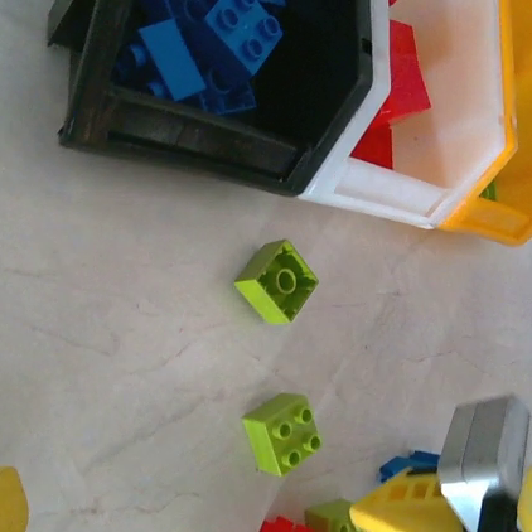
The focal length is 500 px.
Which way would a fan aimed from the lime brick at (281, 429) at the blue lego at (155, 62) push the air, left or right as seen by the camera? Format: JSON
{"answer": "left"}
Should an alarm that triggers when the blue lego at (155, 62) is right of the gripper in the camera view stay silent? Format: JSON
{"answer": "yes"}
